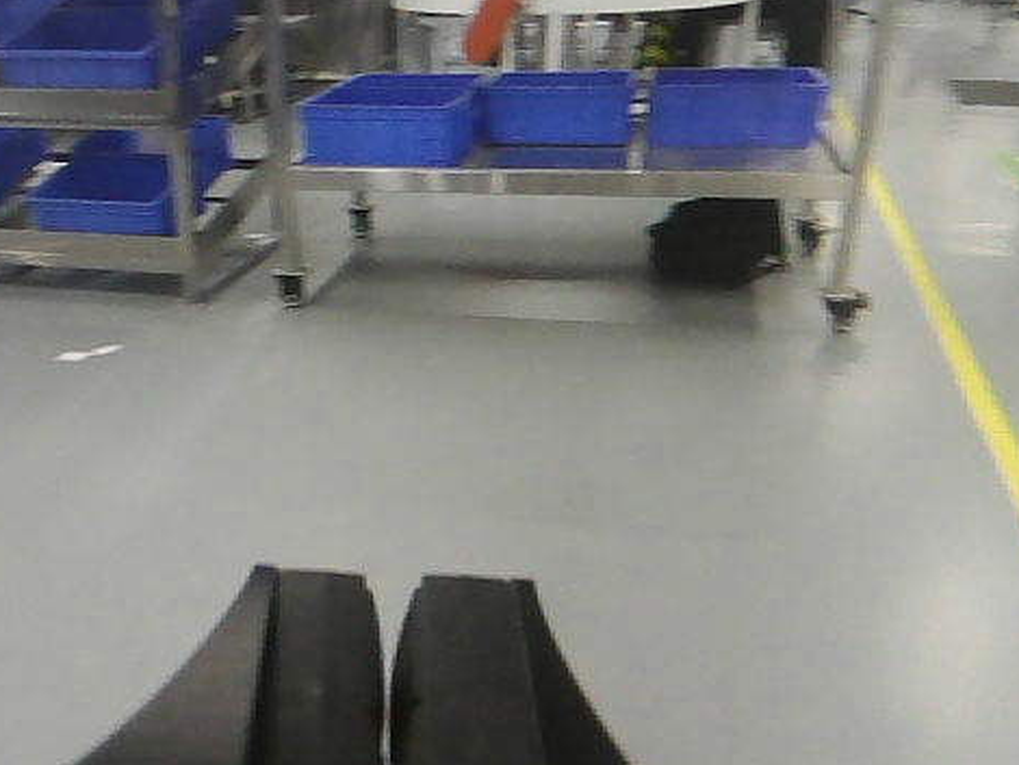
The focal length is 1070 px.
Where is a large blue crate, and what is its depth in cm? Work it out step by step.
Position in the image: (527, 107)
Edge pixels: (484, 108), (629, 108)
Size in pixels = 629 - 484 = 145 px
Real size ≈ 38.9 cm
Depth = focal length * real size / size in pixels = 1070 * 38.9 / 145 = 287.1 cm
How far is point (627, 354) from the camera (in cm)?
251.9
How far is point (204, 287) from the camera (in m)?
3.077
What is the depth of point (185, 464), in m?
2.112
